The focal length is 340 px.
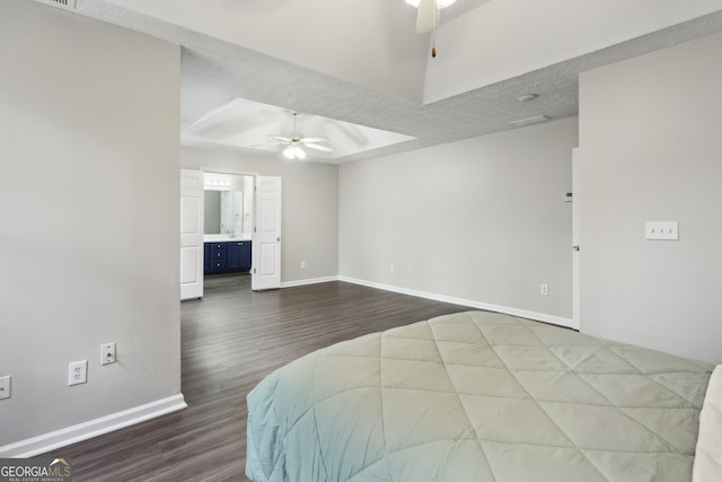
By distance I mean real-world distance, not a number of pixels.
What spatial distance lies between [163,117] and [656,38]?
3.26 meters

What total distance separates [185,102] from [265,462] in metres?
3.38

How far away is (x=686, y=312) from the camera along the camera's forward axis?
2266 mm

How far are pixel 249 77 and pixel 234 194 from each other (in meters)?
6.40

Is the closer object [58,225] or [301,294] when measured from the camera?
[58,225]

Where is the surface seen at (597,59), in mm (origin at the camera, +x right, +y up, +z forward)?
(1722, 1323, 2451)

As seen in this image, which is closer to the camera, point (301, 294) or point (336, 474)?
point (336, 474)

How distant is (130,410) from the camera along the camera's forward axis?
6.87 feet

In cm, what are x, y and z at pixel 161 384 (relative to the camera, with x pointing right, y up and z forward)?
(-132, -95, 223)

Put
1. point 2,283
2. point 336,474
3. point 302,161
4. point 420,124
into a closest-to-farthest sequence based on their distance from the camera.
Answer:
point 336,474
point 2,283
point 420,124
point 302,161

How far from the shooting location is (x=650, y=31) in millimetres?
2096

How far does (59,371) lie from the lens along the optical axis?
188cm

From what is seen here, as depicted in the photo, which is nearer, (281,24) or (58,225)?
(58,225)

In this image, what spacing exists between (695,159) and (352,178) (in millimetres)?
5313

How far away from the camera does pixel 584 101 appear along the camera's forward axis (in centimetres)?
267

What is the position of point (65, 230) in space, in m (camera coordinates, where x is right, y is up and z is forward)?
(-1.66, 0.06, 1.89)

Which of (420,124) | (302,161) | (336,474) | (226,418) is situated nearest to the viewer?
(336,474)

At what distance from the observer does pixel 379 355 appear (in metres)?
1.38

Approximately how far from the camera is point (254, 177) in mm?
6191

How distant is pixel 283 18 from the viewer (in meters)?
2.35

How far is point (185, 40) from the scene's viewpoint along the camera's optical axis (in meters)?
2.20

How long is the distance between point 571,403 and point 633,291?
79.0 inches

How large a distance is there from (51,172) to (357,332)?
292 centimetres
